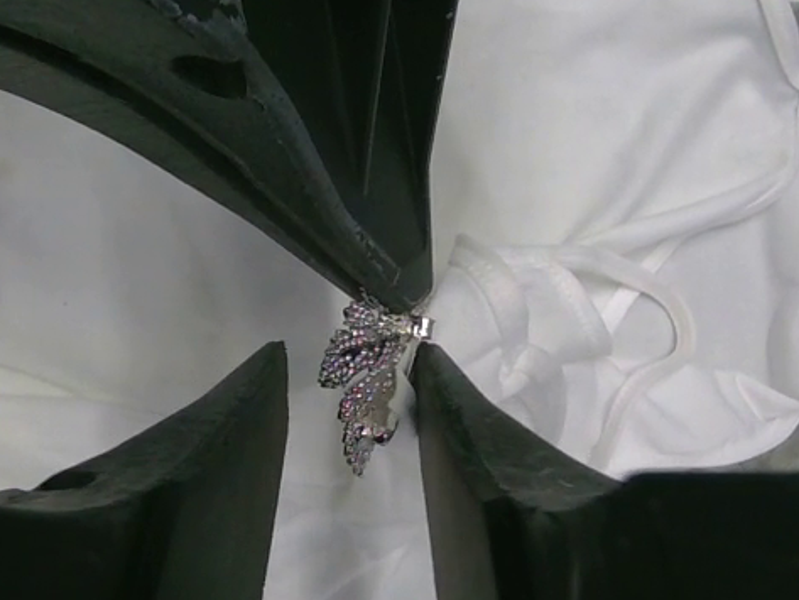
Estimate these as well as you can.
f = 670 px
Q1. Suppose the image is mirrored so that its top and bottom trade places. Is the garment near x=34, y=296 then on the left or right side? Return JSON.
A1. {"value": "left"}

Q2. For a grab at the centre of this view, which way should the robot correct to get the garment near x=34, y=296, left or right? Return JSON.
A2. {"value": "left"}

